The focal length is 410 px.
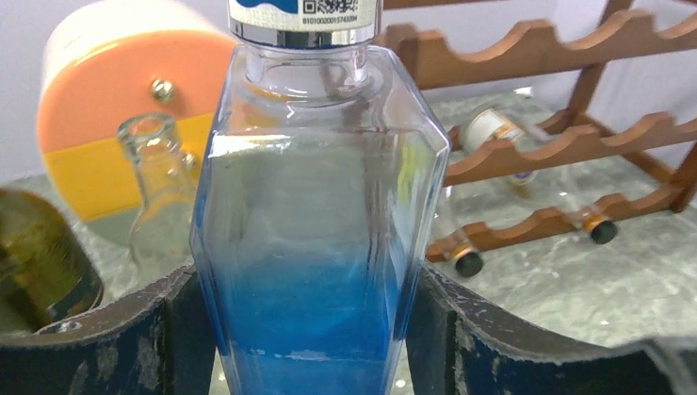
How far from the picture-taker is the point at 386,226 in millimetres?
98

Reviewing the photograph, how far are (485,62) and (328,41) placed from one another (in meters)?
0.274

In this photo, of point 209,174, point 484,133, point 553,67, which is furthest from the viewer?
point 484,133

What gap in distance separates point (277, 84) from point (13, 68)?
0.631 meters

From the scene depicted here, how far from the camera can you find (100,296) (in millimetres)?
291

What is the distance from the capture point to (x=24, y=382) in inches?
1.90

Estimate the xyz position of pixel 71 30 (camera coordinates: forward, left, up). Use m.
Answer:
(0.393, 0.275, 0.165)

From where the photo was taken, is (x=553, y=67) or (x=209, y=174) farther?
(x=553, y=67)

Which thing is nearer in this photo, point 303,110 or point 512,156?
point 303,110

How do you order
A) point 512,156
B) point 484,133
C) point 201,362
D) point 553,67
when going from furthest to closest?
1. point 484,133
2. point 512,156
3. point 553,67
4. point 201,362

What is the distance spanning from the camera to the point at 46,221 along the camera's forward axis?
0.806 ft

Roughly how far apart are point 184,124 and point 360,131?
345 millimetres

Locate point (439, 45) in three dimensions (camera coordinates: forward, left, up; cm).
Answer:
(30.3, -6.7, 11.1)

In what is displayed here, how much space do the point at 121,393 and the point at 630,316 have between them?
492 millimetres

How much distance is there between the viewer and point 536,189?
0.528 meters

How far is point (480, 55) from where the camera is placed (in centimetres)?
32.8

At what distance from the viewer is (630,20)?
342 millimetres

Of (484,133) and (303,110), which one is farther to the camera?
(484,133)

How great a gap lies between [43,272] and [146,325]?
22.7cm

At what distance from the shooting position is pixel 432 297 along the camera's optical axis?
0.098 m

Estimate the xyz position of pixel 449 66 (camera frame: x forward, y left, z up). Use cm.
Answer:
(31.8, -7.8, 10.1)

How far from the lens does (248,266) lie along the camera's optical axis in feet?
0.316

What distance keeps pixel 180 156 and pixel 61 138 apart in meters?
0.187
